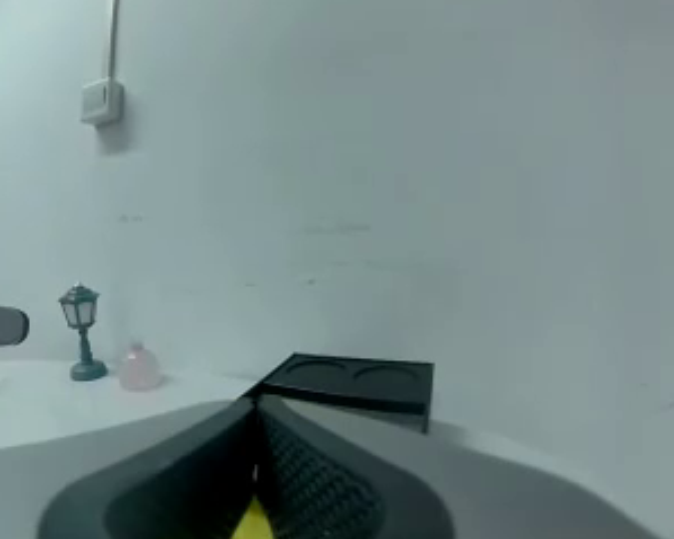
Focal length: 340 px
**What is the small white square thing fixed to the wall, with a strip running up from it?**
It looks like a wall switch box.

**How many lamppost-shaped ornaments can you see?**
There is one lamppost-shaped ornament.

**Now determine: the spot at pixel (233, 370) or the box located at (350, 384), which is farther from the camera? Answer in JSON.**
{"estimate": "spot at pixel (233, 370)"}

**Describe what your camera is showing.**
Beyond your gripper's fingers there is a white surface against a pale wall, holding a small lamppost-shaped ornament, a pink bottle-like object and a black box-like object, with a switch box mounted on the wall above.

